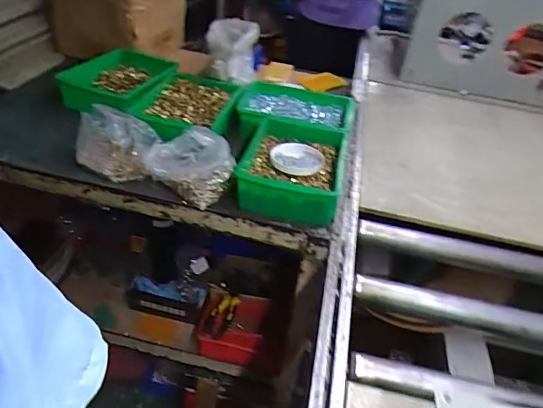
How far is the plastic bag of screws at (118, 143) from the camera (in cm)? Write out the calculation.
Edge pixels: (82, 112), (157, 143)
Physical size ≈ 14.6 cm
Size in the image = √((157 − 82)² + (143 − 112)²) = 81 px
Focal length ≈ 440 px
Depth = focal length × physical size / size in the image = 440 × 14.6 / 81 = 79.3 cm
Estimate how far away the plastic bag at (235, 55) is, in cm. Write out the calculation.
Edge pixels: (235, 18), (236, 83)
Physical size ≈ 15.5 cm
Size in the image = √((236 − 235)² + (83 − 18)²) = 65 px
Depth = focal length × physical size / size in the image = 440 × 15.5 / 65 = 104.9 cm
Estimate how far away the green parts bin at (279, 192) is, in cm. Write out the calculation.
Edge pixels: (237, 163), (340, 188)
Physical size ≈ 20.4 cm
Size in the image = √((340 − 237)² + (188 − 163)²) = 106 px
Depth = focal length × physical size / size in the image = 440 × 20.4 / 106 = 84.7 cm
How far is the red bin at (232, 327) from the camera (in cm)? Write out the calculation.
Edge pixels: (196, 326), (263, 337)
Physical size ≈ 15.3 cm
Size in the image = √((263 − 196)² + (337 − 326)²) = 68 px
Depth = focal length × physical size / size in the image = 440 × 15.3 / 68 = 99.0 cm
